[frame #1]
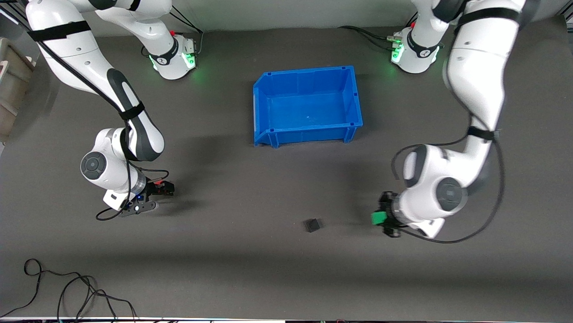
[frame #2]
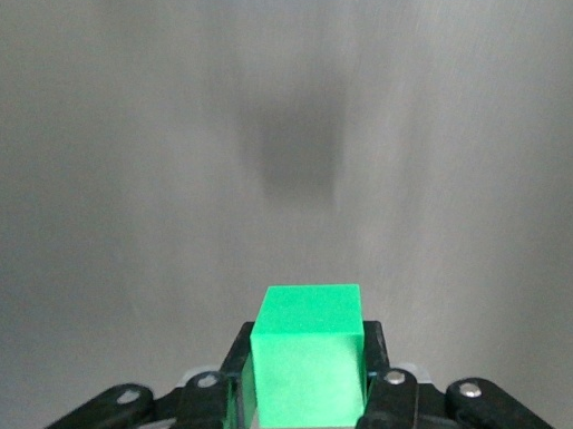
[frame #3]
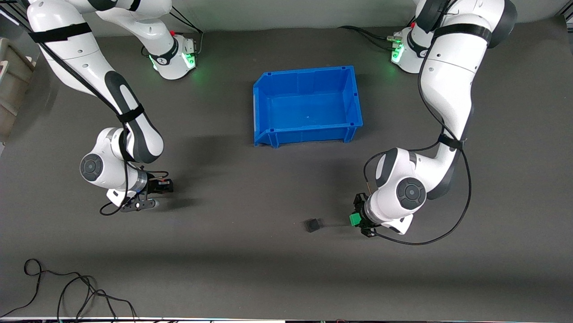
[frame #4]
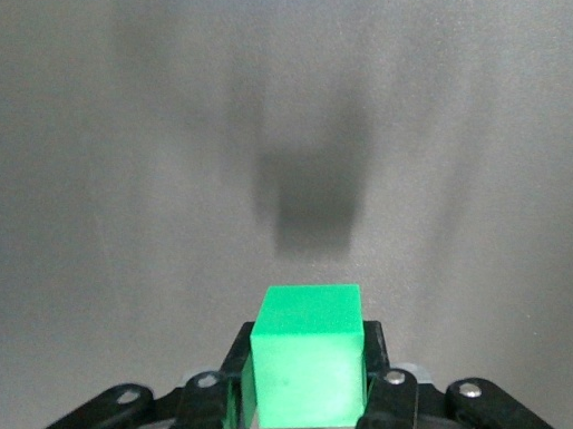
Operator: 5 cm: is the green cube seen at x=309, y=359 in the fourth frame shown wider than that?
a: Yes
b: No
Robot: b
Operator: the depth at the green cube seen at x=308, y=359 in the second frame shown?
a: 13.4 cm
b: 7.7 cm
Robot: a
